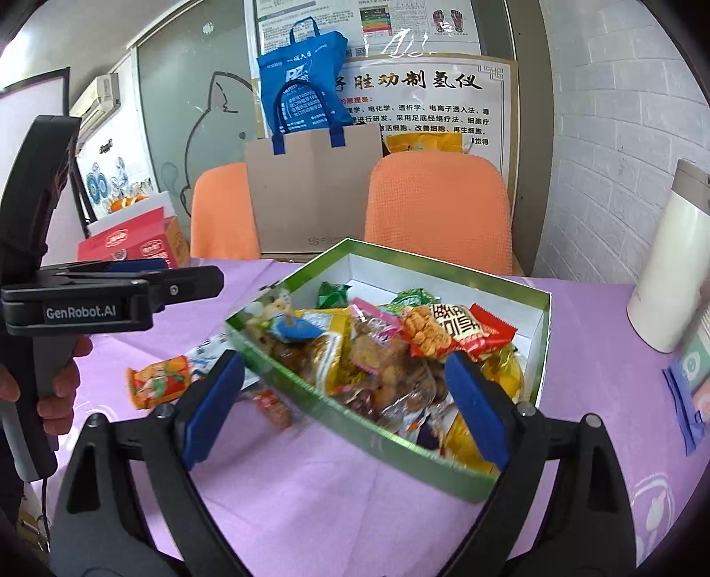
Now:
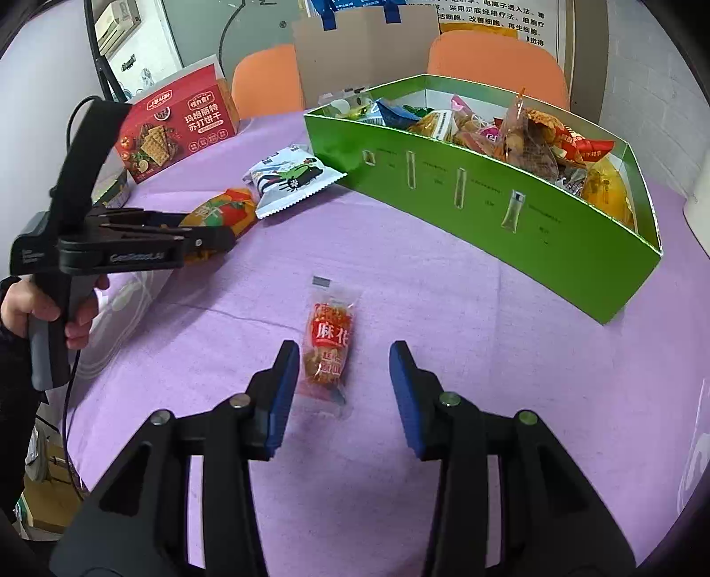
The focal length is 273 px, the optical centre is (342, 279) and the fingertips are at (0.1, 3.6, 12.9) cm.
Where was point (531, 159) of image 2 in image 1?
[406, 387]
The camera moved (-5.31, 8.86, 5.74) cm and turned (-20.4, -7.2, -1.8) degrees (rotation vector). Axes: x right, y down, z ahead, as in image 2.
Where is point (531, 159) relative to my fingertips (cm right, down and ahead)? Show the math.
In image 1: (406, 387)
Lens distortion: too large to triangulate
Depth ≈ 13.0 cm
Right of the camera ≈ 12.0 cm
Down from the camera ≈ -7.6 cm
Offset = (right, down, depth) − fingertips = (12.0, -7.6, 13.0) − (0.1, 3.6, 12.9) = (11.9, -11.2, 0.1) cm
Between the fingers? no
